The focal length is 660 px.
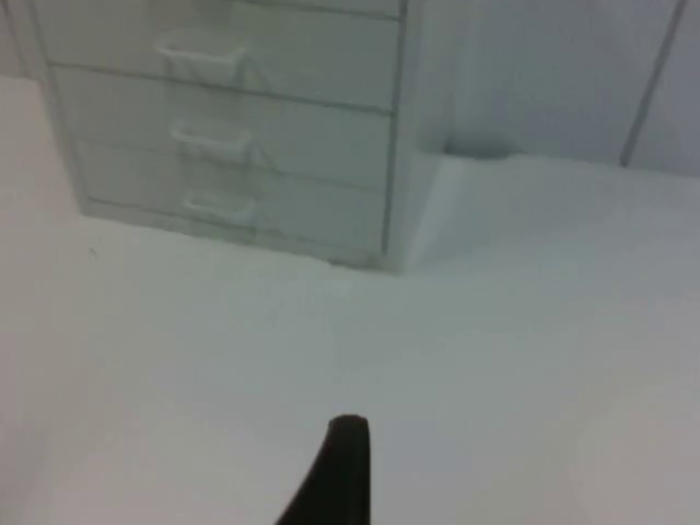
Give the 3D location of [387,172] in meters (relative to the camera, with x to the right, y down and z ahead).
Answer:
(0.033, -0.091, 0.556)

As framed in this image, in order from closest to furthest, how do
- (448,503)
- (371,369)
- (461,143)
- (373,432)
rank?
(448,503), (373,432), (371,369), (461,143)

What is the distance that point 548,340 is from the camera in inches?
22.25

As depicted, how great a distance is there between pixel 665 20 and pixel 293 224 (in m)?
0.414

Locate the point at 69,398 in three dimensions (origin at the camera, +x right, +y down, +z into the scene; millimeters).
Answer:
(-216, 91, 522)

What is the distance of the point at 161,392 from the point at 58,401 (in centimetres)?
7.7

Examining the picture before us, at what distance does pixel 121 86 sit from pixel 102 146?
0.244ft

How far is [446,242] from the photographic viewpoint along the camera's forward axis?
660mm

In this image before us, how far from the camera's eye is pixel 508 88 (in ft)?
2.441

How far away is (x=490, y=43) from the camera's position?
0.717 m

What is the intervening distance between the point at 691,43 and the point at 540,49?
0.471 ft

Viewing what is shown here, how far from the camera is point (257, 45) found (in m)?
0.512

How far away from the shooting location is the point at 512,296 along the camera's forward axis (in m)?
0.604

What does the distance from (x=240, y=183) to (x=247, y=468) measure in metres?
0.261

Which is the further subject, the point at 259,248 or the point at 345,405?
the point at 259,248

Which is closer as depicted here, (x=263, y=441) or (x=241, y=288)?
(x=263, y=441)

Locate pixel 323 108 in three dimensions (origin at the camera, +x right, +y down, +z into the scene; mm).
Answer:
(-20, -138, 533)

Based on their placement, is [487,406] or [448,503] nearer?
[448,503]

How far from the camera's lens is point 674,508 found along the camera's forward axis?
455mm

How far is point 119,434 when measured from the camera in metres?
0.497

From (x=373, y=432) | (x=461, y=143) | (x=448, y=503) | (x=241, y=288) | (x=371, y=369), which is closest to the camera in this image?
(x=448, y=503)

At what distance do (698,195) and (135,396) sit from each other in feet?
1.976

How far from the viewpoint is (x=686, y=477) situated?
47.2 centimetres
